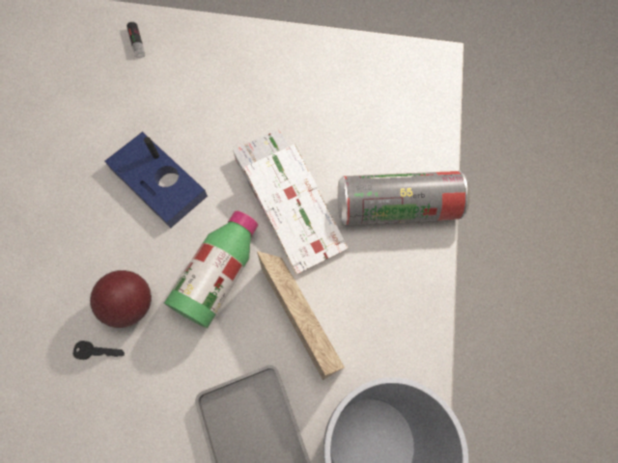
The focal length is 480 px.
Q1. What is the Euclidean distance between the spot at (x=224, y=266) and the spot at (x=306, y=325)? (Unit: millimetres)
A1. 98

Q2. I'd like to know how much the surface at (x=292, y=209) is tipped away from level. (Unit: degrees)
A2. 16

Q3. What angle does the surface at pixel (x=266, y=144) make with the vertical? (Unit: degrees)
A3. 90

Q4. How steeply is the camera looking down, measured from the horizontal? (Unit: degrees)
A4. 68

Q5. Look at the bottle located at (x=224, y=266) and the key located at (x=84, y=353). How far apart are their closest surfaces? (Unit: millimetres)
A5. 62

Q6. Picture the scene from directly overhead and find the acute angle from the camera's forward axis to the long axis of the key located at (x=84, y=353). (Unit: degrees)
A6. 87

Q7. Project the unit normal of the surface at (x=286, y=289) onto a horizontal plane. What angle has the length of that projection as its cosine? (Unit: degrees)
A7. 24

